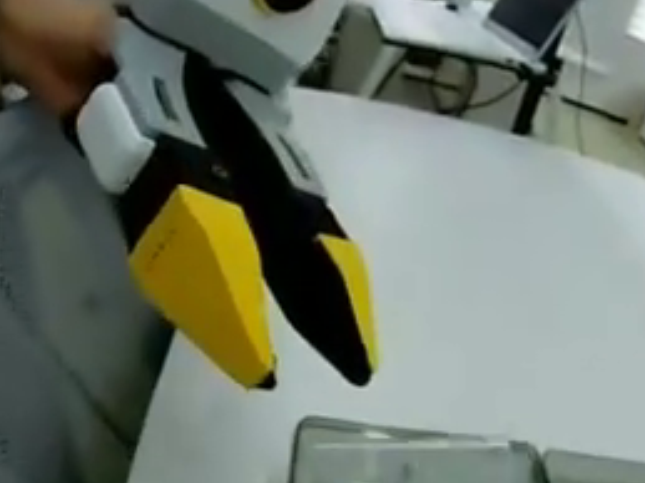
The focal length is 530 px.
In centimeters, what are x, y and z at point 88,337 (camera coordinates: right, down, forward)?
(-15.3, 5.4, 31.4)

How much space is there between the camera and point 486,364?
1.098ft

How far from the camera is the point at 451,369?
32.6 centimetres

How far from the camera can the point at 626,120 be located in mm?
4468

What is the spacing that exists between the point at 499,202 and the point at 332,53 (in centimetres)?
280.9

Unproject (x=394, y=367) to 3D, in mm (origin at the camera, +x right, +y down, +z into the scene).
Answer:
(45, 79, 321)

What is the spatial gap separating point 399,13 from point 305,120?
482 millimetres

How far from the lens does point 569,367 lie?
13.55 inches

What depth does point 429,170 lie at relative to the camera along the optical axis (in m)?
0.59

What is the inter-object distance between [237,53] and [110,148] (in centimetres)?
8.0

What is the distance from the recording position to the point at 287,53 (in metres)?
0.20

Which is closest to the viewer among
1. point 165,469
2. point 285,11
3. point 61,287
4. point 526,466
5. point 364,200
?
point 285,11

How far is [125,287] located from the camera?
320 mm

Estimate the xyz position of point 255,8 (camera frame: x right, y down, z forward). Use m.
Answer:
(-0.027, -0.086, 0.180)

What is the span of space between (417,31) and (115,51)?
78.3cm

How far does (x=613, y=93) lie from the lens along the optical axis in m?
4.38

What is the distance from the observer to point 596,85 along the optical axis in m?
4.40

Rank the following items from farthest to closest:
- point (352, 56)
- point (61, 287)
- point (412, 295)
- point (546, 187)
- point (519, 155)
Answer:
point (352, 56)
point (519, 155)
point (546, 187)
point (412, 295)
point (61, 287)

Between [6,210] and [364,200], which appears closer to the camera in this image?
[6,210]

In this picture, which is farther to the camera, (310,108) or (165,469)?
(310,108)

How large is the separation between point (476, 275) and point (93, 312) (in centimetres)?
29.7

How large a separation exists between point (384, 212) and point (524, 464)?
0.990 feet

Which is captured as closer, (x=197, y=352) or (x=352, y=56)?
(x=197, y=352)
